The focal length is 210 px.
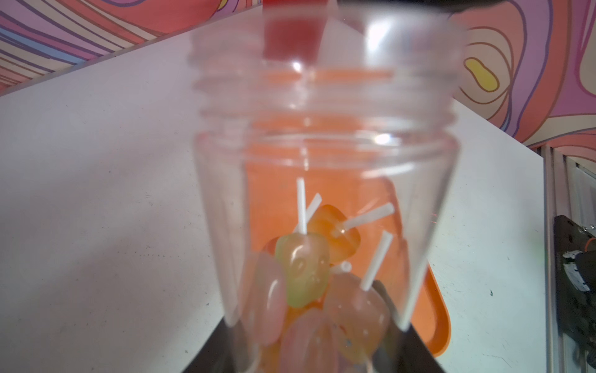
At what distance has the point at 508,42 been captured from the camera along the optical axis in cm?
42.8

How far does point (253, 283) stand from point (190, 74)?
370 mm

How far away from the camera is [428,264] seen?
269 mm

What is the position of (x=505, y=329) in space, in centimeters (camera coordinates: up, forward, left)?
(-16.7, 25.5, -25.3)

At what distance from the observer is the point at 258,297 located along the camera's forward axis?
67 millimetres

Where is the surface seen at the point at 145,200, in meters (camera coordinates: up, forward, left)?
(-0.018, 0.234, 0.173)

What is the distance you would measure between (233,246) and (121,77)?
0.966 feet

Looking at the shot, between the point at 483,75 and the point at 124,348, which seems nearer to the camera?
the point at 124,348

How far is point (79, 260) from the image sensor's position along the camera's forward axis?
196 millimetres

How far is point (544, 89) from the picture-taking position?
17.17 inches

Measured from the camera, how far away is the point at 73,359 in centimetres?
16.6

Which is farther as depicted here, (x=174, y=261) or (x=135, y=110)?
(x=135, y=110)

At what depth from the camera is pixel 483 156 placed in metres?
0.408

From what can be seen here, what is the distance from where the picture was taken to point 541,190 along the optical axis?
1.307 feet

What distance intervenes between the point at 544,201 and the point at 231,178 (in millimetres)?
555

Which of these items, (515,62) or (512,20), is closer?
(512,20)

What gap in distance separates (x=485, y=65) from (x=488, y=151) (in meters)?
0.199

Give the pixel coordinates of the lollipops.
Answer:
(310, 275)
